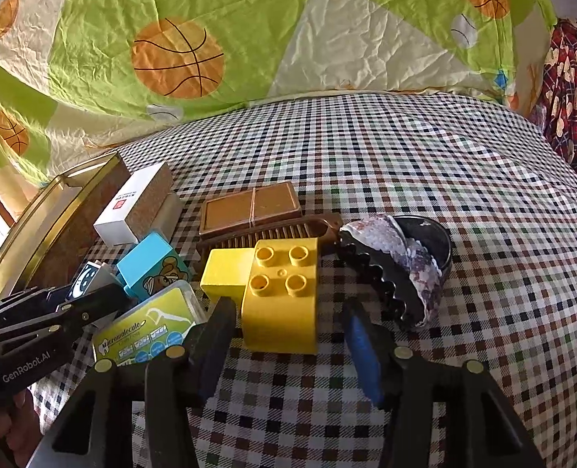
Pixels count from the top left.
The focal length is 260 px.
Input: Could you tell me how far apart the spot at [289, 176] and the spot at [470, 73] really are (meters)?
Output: 0.405m
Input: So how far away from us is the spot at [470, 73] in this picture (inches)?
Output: 11.8in
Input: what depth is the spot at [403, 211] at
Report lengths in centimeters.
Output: 18.0cm
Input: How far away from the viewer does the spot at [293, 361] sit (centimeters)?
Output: 11.8cm
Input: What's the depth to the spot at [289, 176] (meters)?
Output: 0.232m
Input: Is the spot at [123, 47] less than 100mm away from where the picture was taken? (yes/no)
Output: no
